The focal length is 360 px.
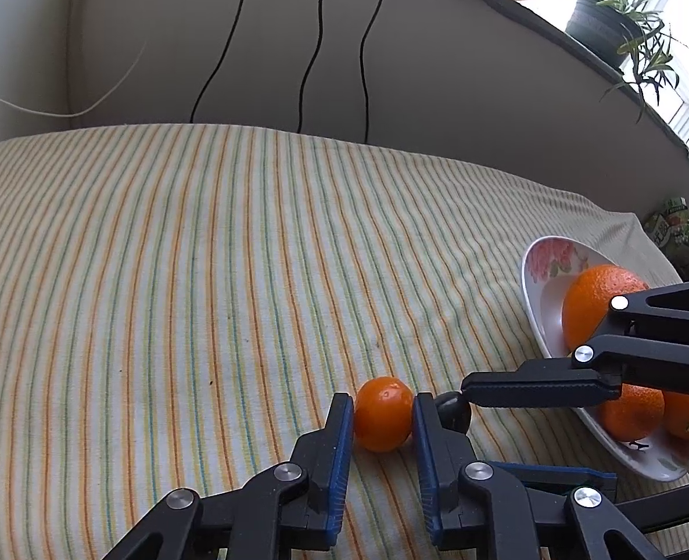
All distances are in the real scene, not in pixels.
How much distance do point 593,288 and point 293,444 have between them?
170 millimetres

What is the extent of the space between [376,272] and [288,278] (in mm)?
48

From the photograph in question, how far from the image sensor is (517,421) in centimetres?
14.8

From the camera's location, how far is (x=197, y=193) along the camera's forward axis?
0.638 feet

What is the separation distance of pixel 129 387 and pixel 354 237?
141 millimetres

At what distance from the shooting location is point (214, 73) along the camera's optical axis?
13.32 inches

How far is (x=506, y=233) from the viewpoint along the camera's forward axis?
0.261 m

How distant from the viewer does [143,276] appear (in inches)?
5.91

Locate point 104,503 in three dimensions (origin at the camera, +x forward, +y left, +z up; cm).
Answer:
(8.4, 8.6, -7.2)

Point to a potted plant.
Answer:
(617,25)

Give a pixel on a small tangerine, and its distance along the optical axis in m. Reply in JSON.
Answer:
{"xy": [383, 412], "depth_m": 0.118}

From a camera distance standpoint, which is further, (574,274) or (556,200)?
(556,200)

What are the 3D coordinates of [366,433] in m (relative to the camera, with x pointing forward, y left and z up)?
(0.118, -0.007, -0.054)

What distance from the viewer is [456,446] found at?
87 mm

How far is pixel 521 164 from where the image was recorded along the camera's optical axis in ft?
1.722

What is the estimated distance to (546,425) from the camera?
0.487ft

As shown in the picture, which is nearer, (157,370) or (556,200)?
(157,370)

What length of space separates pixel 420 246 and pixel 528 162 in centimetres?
43.9

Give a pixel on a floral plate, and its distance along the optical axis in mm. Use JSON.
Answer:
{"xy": [541, 298], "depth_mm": 189}

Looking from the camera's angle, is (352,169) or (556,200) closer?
(352,169)
